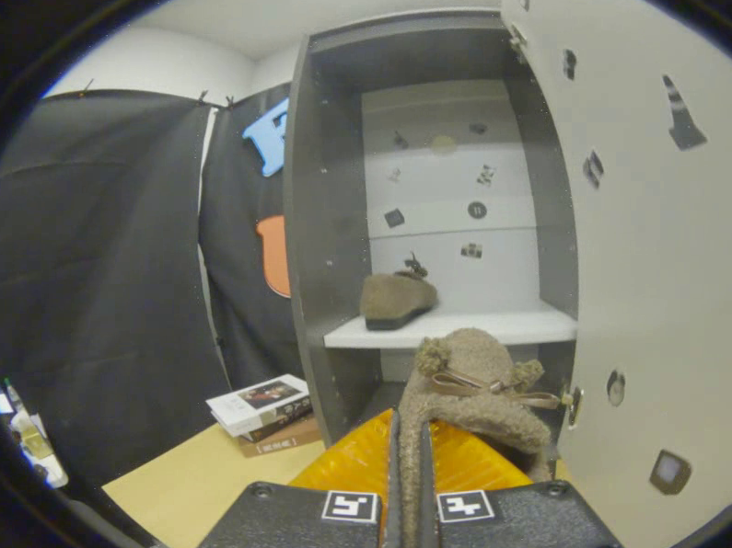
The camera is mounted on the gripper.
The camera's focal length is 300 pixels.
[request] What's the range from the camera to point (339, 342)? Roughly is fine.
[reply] 16 in
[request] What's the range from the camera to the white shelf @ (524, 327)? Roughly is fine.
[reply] 13 in
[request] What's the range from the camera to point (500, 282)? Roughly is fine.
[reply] 22 in
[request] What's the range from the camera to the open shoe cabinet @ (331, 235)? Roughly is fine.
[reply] 19 in
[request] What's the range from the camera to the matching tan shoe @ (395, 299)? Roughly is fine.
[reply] 16 in
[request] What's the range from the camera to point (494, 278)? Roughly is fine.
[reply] 22 in
